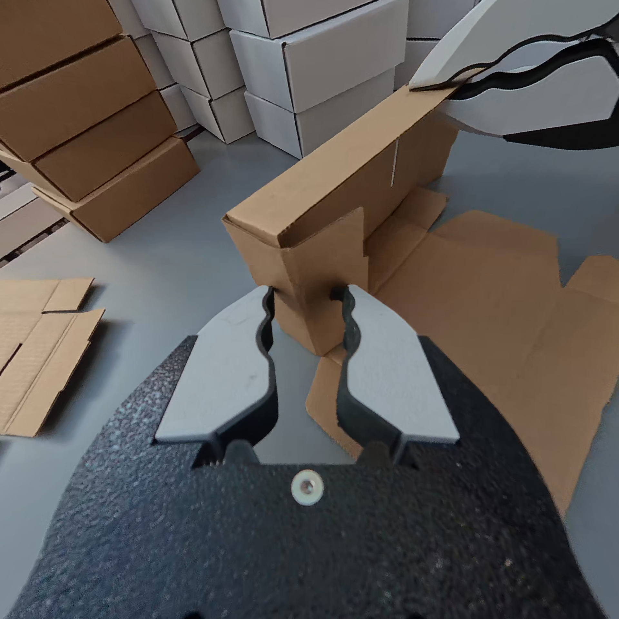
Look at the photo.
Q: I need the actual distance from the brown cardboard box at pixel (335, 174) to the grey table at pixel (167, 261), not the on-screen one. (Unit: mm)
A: 215 millimetres
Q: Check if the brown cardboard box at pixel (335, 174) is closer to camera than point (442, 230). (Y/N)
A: Y
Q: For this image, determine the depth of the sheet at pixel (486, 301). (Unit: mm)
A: 188 millimetres
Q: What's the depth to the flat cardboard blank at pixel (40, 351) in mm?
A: 223 millimetres
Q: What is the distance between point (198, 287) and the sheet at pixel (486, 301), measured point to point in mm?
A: 236 millimetres
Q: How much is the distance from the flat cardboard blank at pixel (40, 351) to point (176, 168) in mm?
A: 242 millimetres
